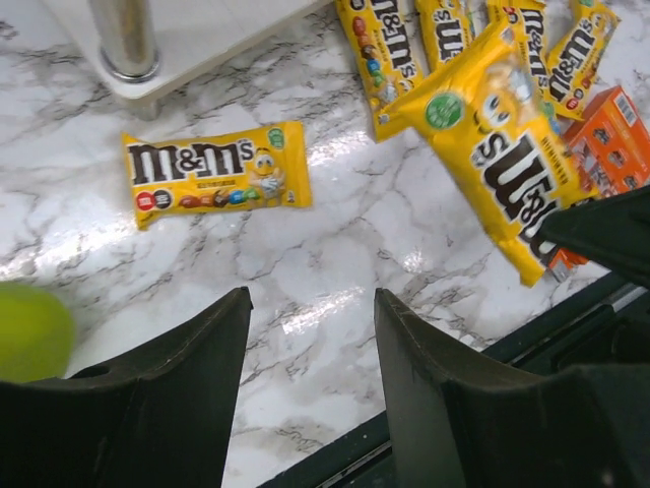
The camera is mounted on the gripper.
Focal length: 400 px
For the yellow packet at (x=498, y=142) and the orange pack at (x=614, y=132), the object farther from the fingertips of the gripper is the orange pack.
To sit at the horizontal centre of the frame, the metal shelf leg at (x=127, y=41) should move right.
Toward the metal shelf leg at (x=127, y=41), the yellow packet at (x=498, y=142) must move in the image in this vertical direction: up.
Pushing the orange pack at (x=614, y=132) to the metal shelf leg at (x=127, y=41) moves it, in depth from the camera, closer
